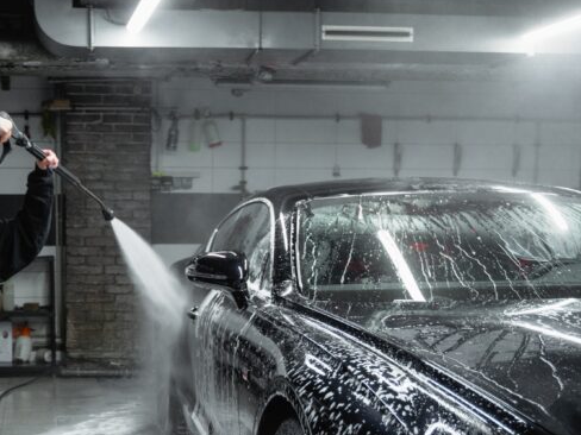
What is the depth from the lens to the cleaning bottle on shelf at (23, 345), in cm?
889.8
